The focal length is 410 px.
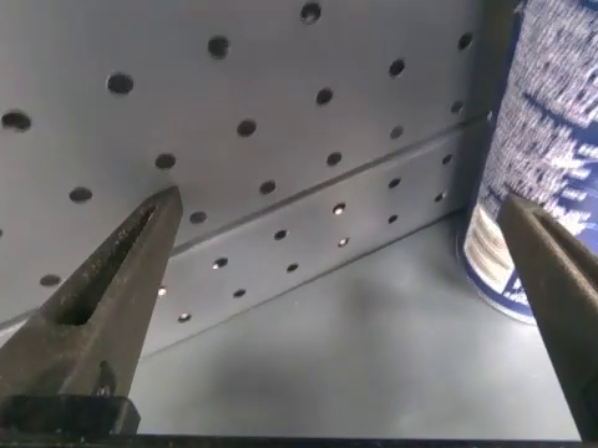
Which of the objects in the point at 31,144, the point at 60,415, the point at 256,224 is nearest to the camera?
the point at 60,415

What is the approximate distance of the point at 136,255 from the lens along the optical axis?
3.82 inches

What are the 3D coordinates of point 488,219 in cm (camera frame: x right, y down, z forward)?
(7.1, -0.2, 15.1)

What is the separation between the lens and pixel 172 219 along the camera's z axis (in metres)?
0.12

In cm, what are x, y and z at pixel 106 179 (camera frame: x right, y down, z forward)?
(-5.2, -1.2, 11.1)

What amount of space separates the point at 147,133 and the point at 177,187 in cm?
2.0

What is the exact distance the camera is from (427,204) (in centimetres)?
18.6

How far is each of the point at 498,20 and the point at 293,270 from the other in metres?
0.12

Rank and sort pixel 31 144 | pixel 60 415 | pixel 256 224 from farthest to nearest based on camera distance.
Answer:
1. pixel 256 224
2. pixel 31 144
3. pixel 60 415

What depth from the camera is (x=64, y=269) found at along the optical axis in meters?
0.13

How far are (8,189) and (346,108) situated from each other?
0.315 ft

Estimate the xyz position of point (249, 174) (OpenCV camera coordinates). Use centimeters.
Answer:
(-1.6, -1.6, 13.1)

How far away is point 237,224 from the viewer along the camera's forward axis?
14.4 cm

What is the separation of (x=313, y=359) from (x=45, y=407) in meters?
0.12

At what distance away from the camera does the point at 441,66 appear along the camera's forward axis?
0.436 feet

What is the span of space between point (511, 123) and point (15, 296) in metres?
0.16

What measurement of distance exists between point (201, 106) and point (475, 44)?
0.09 metres

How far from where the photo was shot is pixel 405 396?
0.511 ft

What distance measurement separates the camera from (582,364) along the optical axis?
0.09 m

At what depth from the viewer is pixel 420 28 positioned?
120 millimetres

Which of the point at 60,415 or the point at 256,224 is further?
the point at 256,224

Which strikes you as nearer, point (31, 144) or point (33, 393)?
point (33, 393)

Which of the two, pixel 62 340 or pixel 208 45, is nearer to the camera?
pixel 62 340
